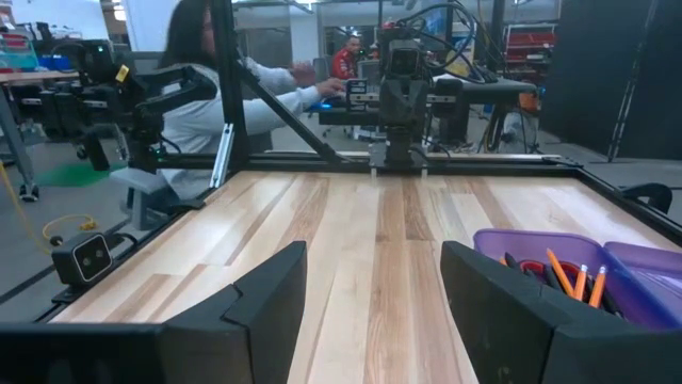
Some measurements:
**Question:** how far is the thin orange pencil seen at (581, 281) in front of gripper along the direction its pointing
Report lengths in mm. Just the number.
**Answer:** 199

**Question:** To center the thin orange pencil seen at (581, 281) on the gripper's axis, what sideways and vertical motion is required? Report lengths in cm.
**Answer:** 22.8 right, 14.8 down

